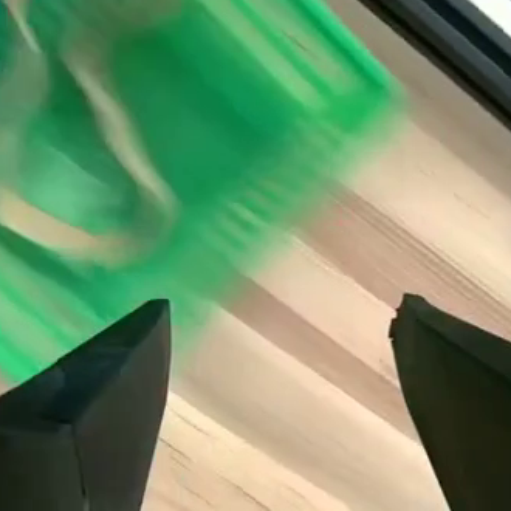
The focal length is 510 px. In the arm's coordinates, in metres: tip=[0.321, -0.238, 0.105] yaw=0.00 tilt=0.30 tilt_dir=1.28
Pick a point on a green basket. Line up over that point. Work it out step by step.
Green basket: pixel (200, 138)
Spot straight below the gripper: (242, 260)
Error right in the picture: about -0.018 m
Error up in the picture: about 0.051 m
Picture right, in the arm's axes = (cos(yaw), sin(yaw)) = (cos(0.00), sin(0.00)) = (1.000, 0.000)
Picture up, in the arm's axes = (-sin(yaw), cos(yaw)) = (0.000, 1.000)
Move = error right * picture right + error up * picture up = -0.018 * (1.000, 0.000) + 0.051 * (0.000, 1.000) = (-0.018, 0.051) m
New position = tip + move = (0.321, -0.238) + (-0.018, 0.051) = (0.303, -0.187) m
Length of the move = sqrt((-0.018)^2 + 0.051^2) = 0.054 m
Lined up before the move (within 0.02 m)? 0.054 >= 0.02, so no
